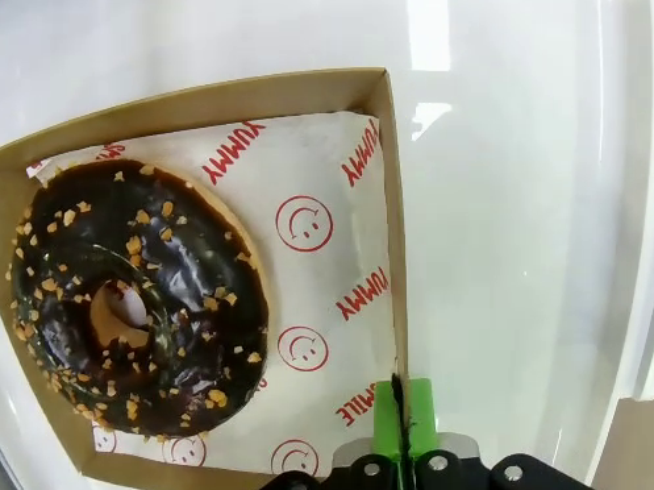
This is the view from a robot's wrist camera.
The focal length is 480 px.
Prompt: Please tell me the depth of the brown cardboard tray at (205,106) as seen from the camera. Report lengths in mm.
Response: 125 millimetres

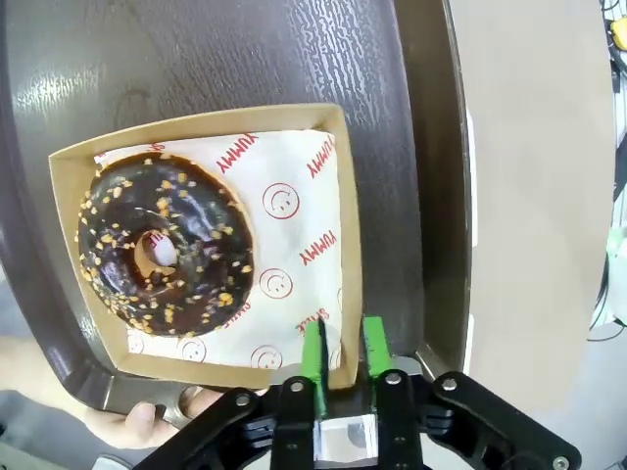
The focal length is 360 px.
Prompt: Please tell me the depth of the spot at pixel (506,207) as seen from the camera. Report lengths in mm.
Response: 391 millimetres

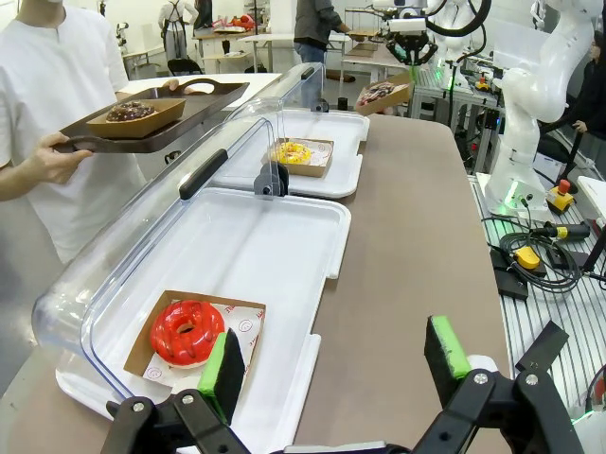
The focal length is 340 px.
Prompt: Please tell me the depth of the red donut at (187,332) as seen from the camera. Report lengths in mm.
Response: 383 millimetres

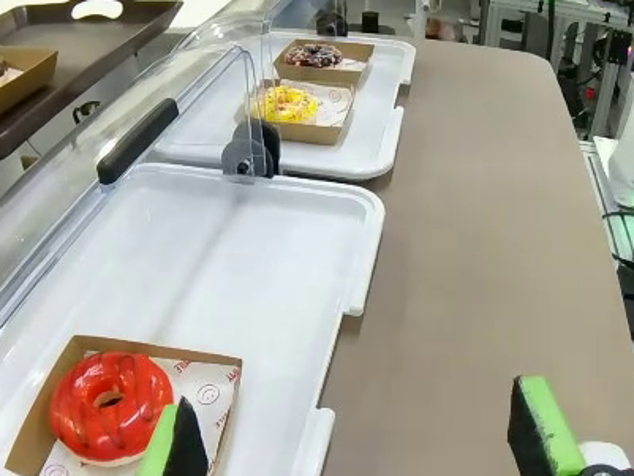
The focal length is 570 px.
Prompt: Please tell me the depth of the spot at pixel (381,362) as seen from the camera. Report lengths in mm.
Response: 456 millimetres

